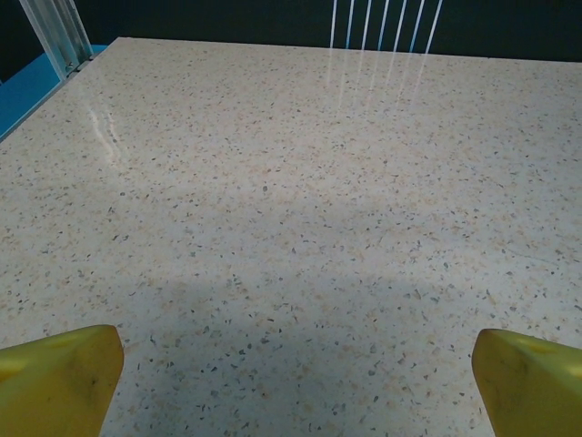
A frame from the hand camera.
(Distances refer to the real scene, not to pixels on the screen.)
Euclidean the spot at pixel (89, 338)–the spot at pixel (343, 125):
26 centimeters.
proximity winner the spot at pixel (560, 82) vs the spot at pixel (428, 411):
The spot at pixel (428, 411).
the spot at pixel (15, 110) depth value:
35 centimeters.
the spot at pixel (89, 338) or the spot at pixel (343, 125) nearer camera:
The spot at pixel (89, 338).
